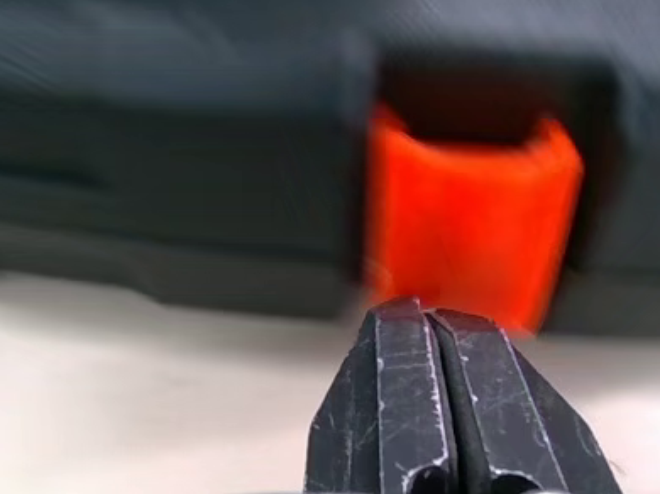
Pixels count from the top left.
Q1. Point <39, 156> or point <501, 395>: which one is farther away from the camera?
A1. point <39, 156>

Q2. In this picture, how far from the camera is point <104, 171>? In cm, please.
A2. 10.6

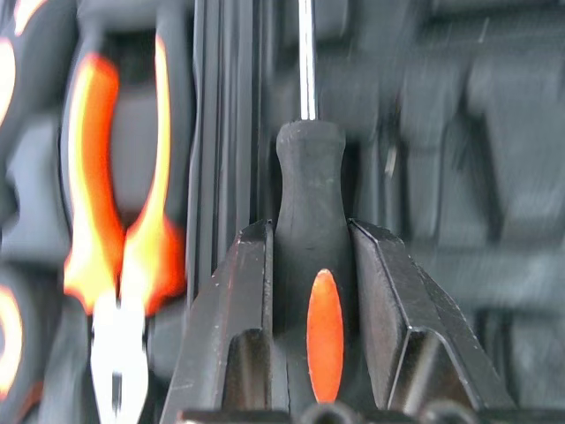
Q3. Point <36, 261> or point <531, 348>: which one is farther away from the camera?
A3. point <36, 261>

Q4. In this picture, how far from the camera is point <506, 255>? In cm, please.
A4. 8.8

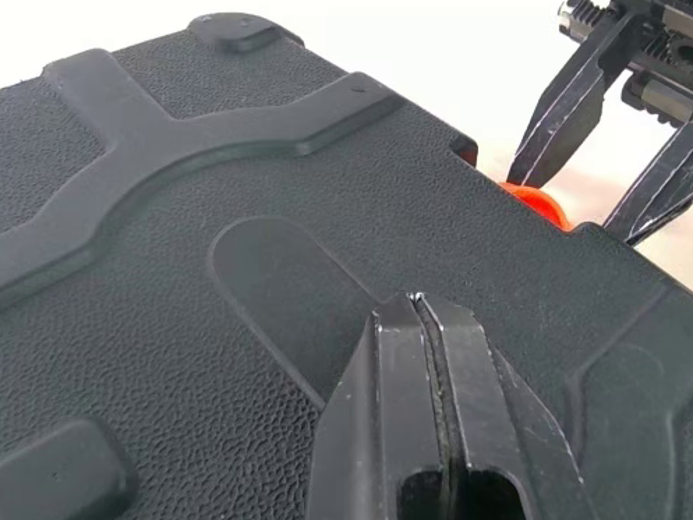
Q5. Point <155, 445> or point <75, 248>: which one is farther away from the camera?
A5. point <75, 248>

Q6. In this picture, how far from the camera is point <297, 262>? In cm, please.
A6. 12.8

